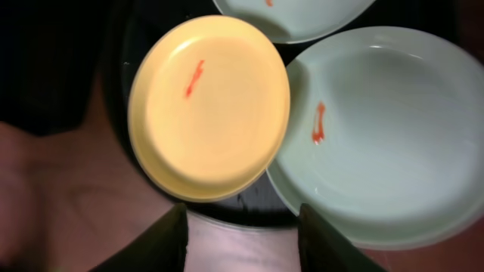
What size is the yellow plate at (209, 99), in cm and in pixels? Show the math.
True size ≈ 17.9 cm
Edge pixels: (209, 17), (209, 200)
Size in the image = 200 − 17 = 183 px
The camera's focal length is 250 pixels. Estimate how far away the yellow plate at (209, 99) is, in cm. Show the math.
Depth = focal length × true size / size in the image = 250 × 17.9 / 183 = 24.5 cm
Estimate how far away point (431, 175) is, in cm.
20.2
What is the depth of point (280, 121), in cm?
21.6
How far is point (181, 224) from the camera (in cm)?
8.4
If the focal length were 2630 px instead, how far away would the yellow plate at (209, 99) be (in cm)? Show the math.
Depth = focal length × true size / size in the image = 2630 × 17.9 / 183 = 257.3 cm
